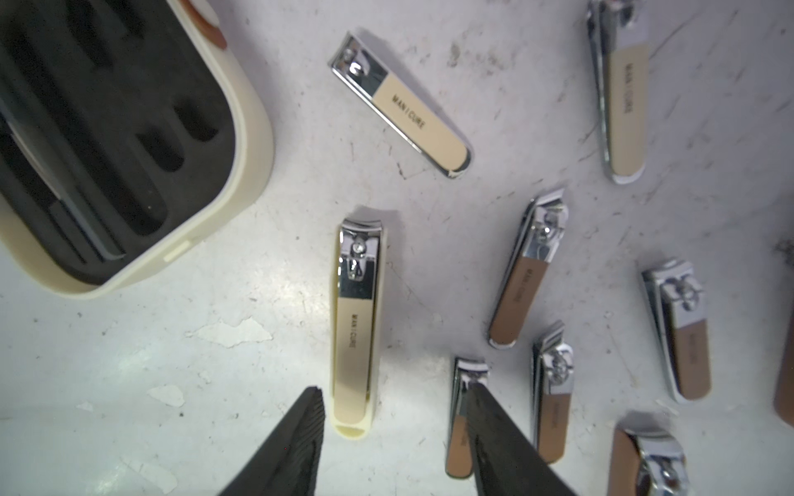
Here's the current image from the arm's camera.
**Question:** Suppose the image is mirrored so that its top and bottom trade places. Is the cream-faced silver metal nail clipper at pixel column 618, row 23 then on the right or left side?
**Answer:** right

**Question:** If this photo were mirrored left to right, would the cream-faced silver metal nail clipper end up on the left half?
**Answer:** yes

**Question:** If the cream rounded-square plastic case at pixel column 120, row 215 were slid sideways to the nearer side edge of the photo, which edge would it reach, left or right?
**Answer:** left

